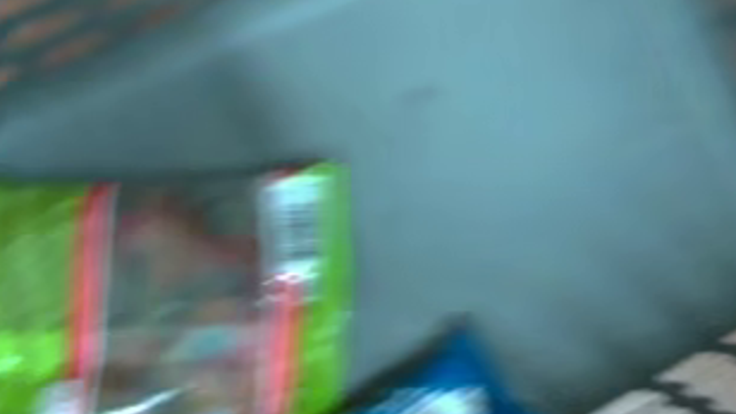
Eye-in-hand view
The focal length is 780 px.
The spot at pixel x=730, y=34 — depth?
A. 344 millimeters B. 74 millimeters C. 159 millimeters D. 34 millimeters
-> A. 344 millimeters
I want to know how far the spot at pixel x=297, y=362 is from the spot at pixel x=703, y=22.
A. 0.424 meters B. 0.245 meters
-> B. 0.245 meters
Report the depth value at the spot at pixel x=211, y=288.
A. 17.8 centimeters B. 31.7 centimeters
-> B. 31.7 centimeters
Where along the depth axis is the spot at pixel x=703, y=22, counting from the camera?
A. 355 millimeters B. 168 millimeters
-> A. 355 millimeters
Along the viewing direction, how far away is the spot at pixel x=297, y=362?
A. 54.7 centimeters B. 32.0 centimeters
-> B. 32.0 centimeters
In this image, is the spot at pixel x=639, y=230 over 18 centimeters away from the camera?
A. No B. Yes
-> B. Yes
